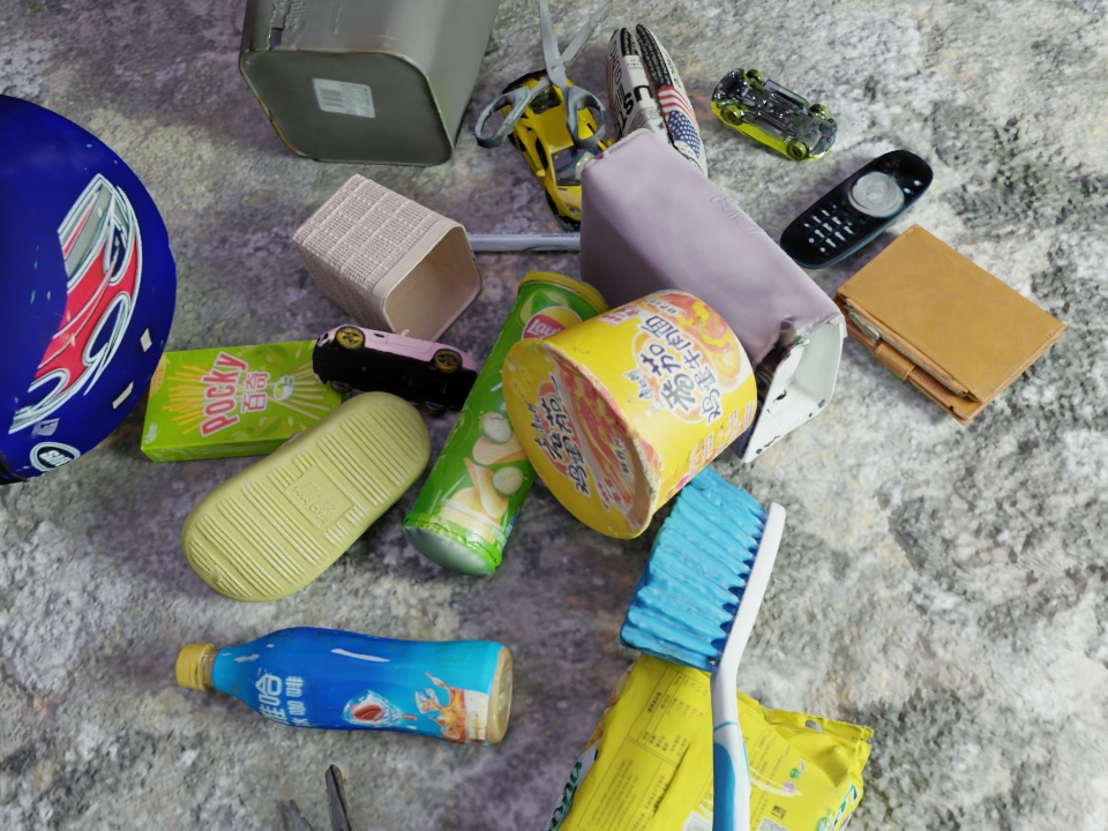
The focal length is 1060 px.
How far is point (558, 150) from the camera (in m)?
0.847
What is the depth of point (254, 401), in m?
0.799
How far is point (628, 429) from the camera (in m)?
0.611
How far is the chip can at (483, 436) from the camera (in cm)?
74.6
